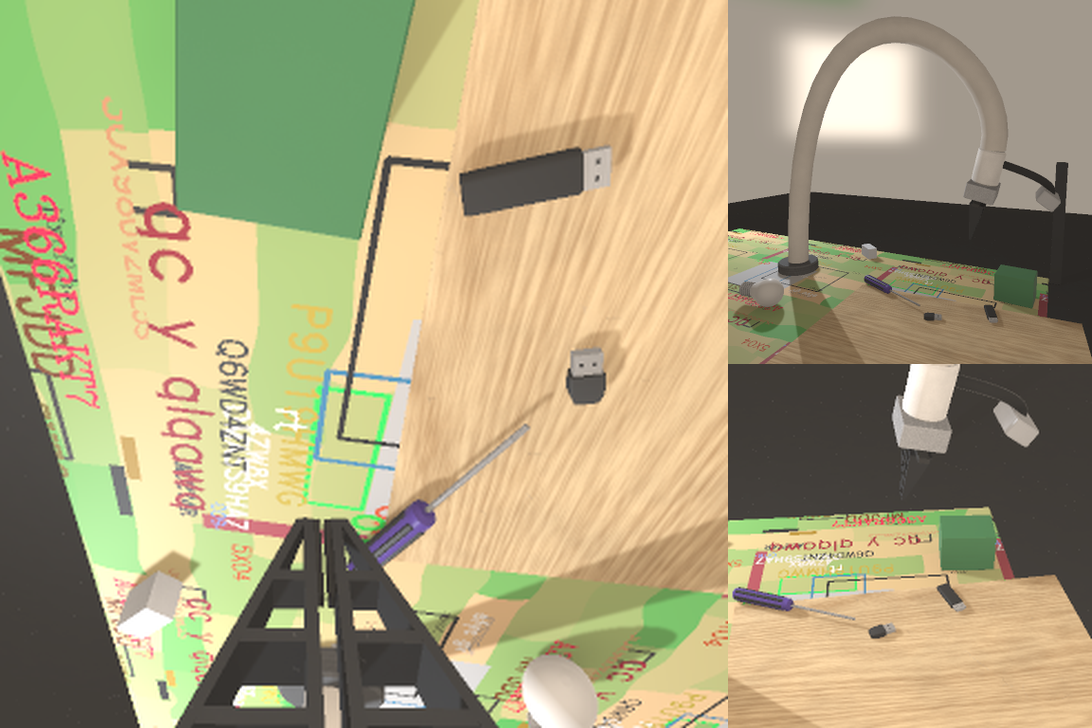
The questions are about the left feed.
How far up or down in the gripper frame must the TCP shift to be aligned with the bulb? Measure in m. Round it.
0.29 m down

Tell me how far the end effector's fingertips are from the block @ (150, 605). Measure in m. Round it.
0.30 m

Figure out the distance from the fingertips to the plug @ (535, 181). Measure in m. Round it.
0.14 m

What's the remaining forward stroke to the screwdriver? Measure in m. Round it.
0.12 m

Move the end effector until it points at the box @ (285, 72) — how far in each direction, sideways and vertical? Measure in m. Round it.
0.01 m left / 0.11 m up

